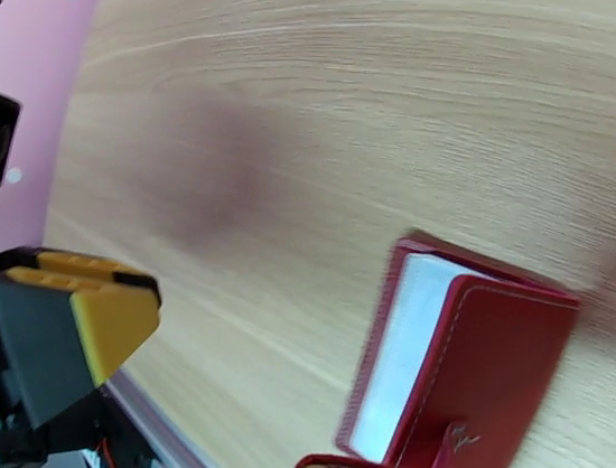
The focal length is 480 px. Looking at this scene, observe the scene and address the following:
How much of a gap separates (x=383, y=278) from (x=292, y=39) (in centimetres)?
14.7

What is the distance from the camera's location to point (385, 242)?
0.688 feet

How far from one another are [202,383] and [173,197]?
0.131 m

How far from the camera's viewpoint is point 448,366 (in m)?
0.123

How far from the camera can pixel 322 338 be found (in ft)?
0.755

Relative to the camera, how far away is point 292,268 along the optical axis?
0.247 metres

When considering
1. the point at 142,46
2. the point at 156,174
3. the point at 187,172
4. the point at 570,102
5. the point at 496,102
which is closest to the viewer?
the point at 570,102

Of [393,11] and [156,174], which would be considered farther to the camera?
[156,174]

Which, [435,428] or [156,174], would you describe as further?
[156,174]

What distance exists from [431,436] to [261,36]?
0.808 ft

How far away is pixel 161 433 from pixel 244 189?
0.655ft

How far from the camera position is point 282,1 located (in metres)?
0.268

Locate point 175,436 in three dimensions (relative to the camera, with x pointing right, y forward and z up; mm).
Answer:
(-97, 313, -147)

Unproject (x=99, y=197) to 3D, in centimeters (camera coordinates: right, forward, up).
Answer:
(-19.9, 42.1, 3.6)

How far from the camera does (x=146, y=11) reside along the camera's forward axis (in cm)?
39.8

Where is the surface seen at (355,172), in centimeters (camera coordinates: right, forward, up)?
(2.3, 22.4, 2.9)

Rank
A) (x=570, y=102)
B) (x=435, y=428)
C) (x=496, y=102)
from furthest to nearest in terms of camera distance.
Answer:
(x=496, y=102), (x=570, y=102), (x=435, y=428)

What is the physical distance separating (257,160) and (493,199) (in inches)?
5.59

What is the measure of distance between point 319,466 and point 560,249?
124mm

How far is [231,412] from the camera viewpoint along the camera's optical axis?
0.894 ft

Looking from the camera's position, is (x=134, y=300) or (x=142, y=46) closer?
(x=134, y=300)

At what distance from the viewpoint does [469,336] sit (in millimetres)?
125

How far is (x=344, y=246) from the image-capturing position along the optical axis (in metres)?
0.225
